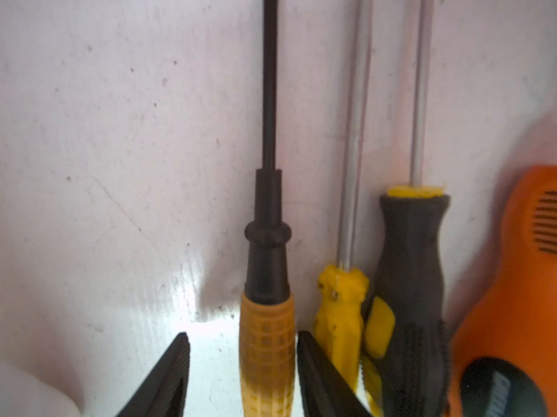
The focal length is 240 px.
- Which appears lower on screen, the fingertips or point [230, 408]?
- point [230, 408]
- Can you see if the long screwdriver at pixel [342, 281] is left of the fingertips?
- no
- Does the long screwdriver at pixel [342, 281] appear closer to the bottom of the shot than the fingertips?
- no
